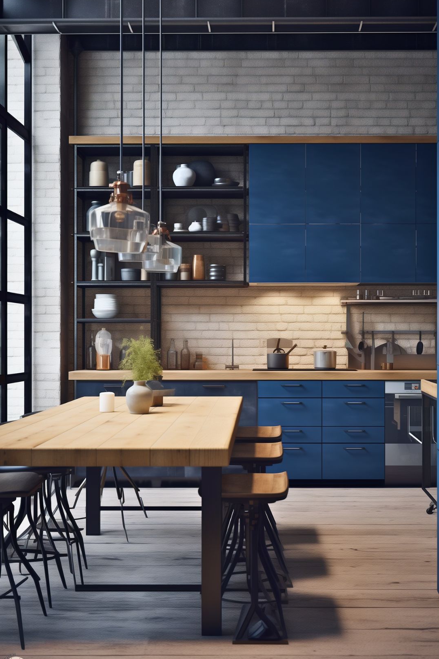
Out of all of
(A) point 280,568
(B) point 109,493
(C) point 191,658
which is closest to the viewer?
(C) point 191,658

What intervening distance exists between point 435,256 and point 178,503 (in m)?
3.15

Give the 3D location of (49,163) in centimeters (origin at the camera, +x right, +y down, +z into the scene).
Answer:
(-155, -152, 578)

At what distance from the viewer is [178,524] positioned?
14.3 ft

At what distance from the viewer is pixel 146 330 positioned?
20.3 feet

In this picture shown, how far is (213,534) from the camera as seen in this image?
8.72ft

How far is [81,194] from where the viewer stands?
5973mm

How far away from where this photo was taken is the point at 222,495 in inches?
106

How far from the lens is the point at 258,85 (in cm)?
616

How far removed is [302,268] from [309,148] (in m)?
1.10

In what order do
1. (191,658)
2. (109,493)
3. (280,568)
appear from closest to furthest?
(191,658)
(280,568)
(109,493)

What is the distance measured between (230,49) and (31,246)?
2697mm

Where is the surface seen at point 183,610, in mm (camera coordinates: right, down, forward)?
(-170, 1324, 2956)

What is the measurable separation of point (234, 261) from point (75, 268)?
1518 mm

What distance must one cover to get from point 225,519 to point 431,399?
2.04 m

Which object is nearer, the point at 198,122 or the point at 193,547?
the point at 193,547

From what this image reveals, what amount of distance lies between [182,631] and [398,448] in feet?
10.7

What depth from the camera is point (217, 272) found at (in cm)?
587

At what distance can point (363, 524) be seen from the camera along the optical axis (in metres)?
4.33

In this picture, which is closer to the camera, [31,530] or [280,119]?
[31,530]

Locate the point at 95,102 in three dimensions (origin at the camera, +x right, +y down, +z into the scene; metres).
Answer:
(-1.21, -2.21, 6.17)

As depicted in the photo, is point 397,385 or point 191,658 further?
point 397,385

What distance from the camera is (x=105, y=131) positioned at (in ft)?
20.2
